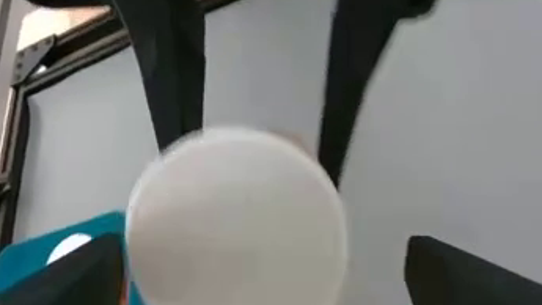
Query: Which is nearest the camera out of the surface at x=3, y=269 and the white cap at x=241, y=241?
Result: The white cap at x=241, y=241.
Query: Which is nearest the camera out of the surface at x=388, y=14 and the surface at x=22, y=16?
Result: The surface at x=388, y=14.
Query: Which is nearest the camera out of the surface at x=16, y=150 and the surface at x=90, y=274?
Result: The surface at x=90, y=274.
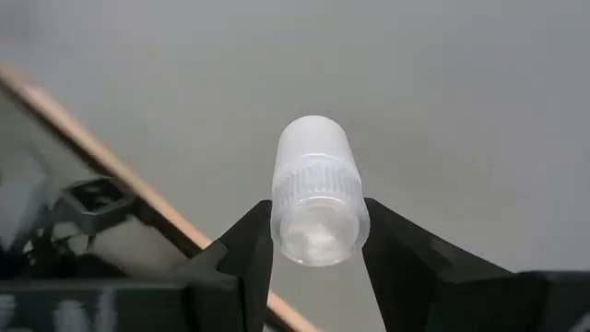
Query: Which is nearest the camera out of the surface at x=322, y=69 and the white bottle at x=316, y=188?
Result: The white bottle at x=316, y=188.
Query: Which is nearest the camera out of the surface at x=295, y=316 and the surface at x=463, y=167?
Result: The surface at x=463, y=167.
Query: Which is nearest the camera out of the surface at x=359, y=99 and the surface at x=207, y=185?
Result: The surface at x=359, y=99.
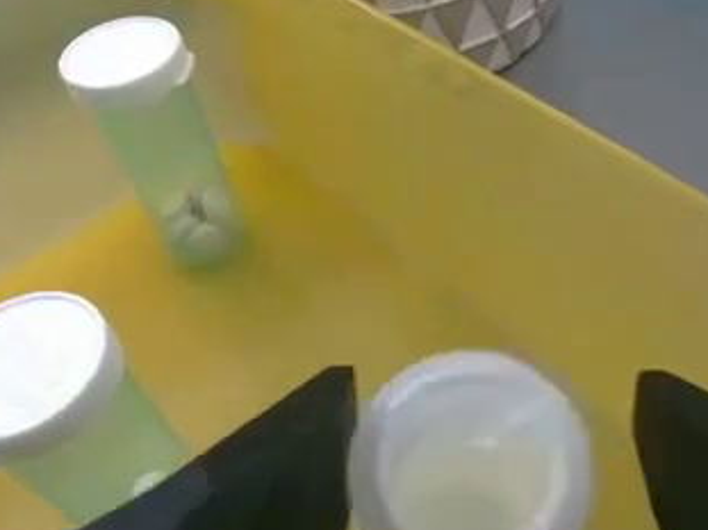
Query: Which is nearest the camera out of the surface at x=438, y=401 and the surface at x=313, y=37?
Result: The surface at x=438, y=401.
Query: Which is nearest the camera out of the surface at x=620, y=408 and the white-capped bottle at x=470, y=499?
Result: The white-capped bottle at x=470, y=499.
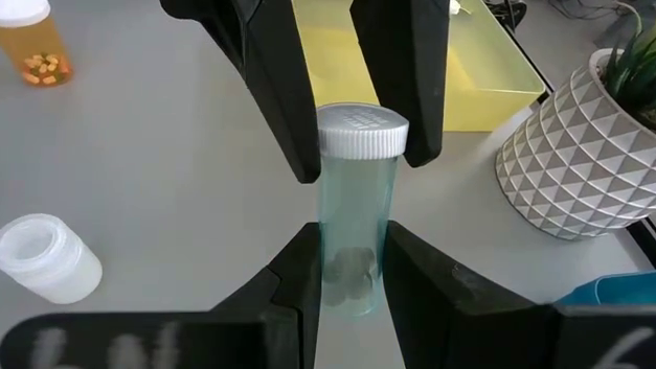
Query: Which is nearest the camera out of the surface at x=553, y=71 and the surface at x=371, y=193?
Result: The surface at x=371, y=193.
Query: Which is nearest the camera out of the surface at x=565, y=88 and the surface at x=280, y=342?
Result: The surface at x=280, y=342.
